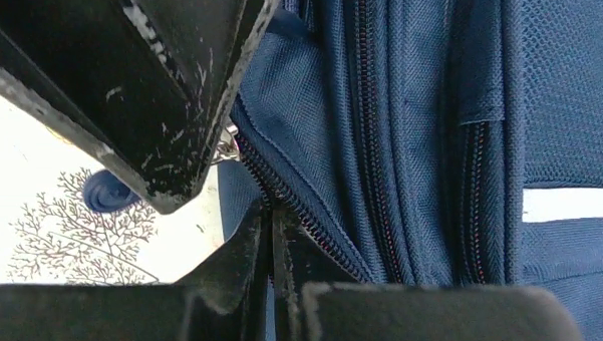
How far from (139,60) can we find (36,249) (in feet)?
0.398

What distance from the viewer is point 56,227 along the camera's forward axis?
16.6cm

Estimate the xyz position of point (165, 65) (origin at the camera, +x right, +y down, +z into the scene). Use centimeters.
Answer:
(-2.7, -2.1, 8.4)

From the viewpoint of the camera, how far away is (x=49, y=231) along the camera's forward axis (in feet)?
0.540

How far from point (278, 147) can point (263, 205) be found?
0.72 inches

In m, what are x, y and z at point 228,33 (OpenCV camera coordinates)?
(-0.015, -0.028, 0.087)

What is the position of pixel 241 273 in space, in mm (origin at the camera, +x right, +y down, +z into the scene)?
(-12, 20, 85)

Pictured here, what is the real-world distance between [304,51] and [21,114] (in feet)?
0.359

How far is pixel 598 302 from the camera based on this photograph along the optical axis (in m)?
0.190

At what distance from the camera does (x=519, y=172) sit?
0.132 meters

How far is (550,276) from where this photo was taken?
175mm

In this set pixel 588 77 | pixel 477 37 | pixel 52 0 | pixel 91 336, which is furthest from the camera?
pixel 588 77

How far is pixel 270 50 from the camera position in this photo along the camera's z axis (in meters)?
0.143

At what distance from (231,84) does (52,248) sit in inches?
4.72

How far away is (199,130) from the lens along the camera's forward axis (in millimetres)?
100

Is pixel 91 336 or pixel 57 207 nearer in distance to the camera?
pixel 91 336

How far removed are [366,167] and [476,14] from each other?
5.9cm

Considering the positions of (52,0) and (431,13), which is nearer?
(52,0)

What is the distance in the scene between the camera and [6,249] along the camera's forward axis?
0.516 feet

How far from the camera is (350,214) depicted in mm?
143

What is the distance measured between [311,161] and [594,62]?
10.9cm

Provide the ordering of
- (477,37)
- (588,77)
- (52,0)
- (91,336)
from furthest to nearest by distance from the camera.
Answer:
1. (588,77)
2. (477,37)
3. (52,0)
4. (91,336)

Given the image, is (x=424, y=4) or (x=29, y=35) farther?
(x=424, y=4)
